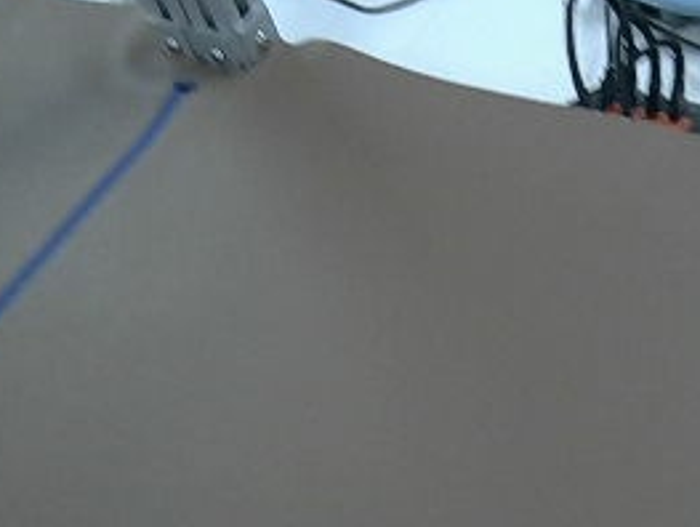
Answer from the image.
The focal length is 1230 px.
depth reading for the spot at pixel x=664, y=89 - 755 millimetres
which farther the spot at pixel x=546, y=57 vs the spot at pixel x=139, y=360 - the spot at pixel x=546, y=57
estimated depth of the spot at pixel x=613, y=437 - 480 millimetres
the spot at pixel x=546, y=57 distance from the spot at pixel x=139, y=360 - 365 millimetres
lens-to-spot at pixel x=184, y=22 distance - 705 millimetres
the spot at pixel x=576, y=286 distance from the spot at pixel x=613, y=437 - 84 millimetres
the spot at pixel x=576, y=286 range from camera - 539 millimetres
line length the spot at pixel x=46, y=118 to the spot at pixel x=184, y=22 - 101 millimetres
